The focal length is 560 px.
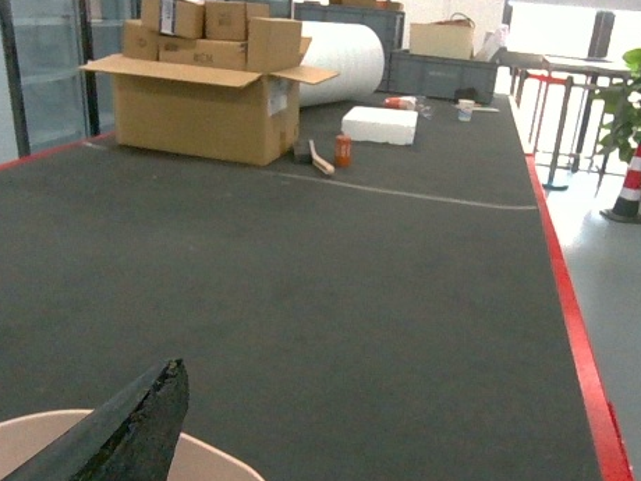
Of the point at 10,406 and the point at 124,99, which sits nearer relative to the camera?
the point at 10,406

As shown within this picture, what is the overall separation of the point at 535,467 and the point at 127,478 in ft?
1.903

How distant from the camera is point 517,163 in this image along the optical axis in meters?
1.772

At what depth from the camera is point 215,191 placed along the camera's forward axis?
1326 mm

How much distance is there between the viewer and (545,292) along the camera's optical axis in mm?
928

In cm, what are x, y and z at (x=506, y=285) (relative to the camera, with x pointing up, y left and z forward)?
(-7.8, -32.5, 95.0)

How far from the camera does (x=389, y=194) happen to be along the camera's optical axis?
54.18 inches

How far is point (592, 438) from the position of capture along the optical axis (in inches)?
23.80

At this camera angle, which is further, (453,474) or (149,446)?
(453,474)

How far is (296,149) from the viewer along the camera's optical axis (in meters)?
1.611

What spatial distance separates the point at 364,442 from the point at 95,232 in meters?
0.705

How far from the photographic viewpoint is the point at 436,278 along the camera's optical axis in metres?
0.962

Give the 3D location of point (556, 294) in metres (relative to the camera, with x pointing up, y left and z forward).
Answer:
(-0.093, -0.404, 0.923)

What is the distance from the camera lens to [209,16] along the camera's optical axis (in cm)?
150.5

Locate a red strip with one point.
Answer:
(581, 347)

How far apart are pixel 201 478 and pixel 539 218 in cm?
114.0

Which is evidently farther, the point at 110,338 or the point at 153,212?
the point at 153,212

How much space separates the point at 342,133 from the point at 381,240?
3.149ft
